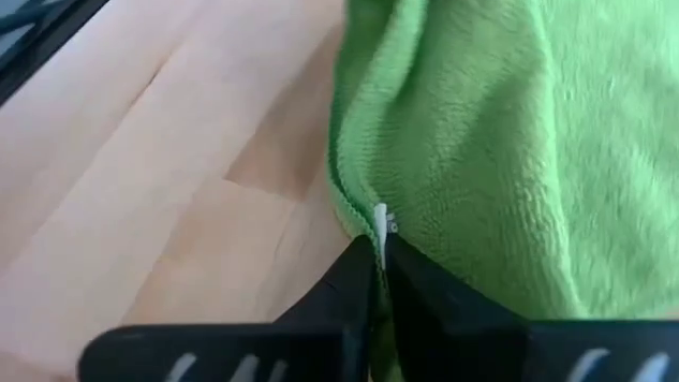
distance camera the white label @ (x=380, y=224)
It's 10 cm away.

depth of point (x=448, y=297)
I'd estimate 7 cm.

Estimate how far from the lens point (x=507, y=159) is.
That's 10 cm.

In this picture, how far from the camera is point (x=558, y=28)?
Somewhere near 13 cm.

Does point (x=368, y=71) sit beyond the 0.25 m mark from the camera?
nope

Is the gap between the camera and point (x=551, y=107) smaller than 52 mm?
nope

